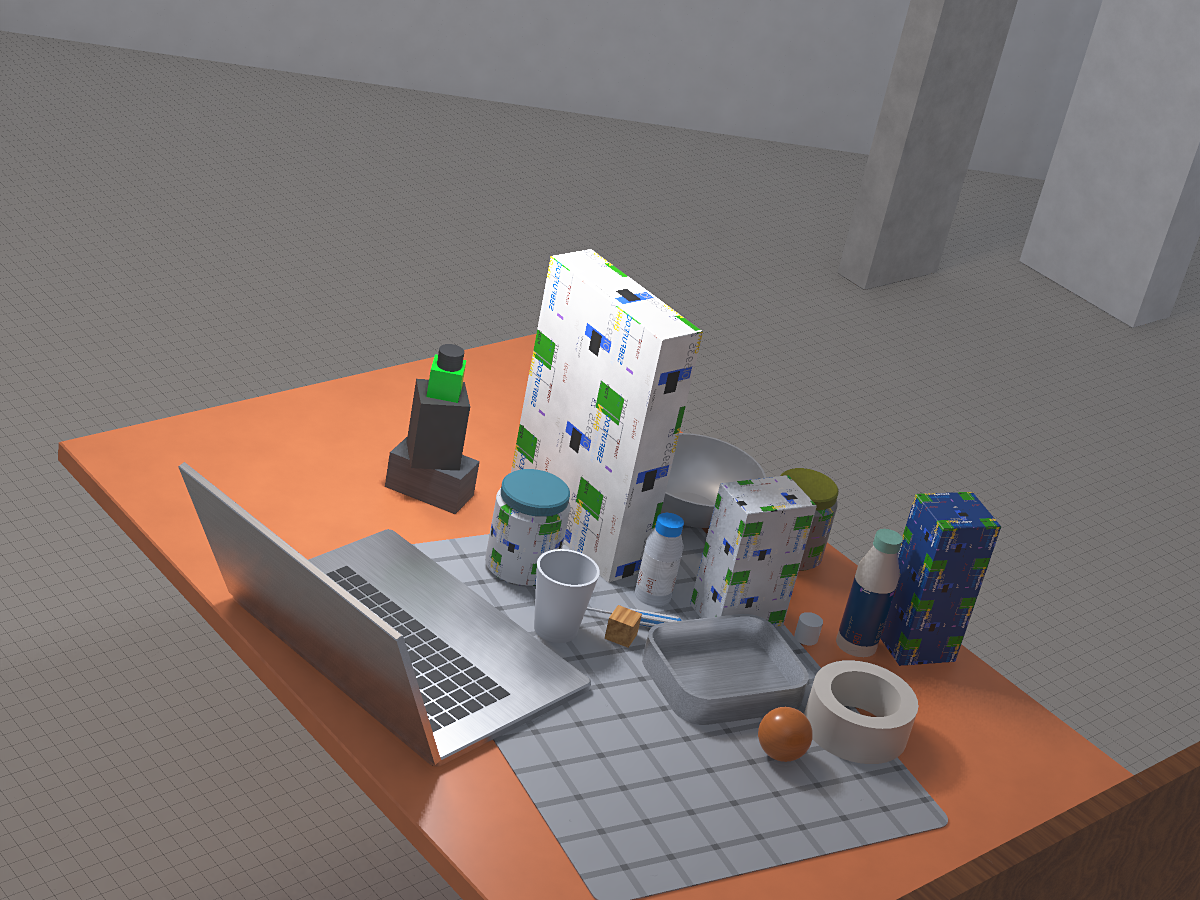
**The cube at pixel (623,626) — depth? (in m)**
2.18 m

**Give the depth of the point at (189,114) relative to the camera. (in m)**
4.86 m

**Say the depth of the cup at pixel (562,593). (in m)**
2.13 m

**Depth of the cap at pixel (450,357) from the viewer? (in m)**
2.27 m

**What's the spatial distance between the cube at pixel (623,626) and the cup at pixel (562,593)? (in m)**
0.09 m

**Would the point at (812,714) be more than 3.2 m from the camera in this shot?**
no

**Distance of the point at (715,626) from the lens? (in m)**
2.21 m

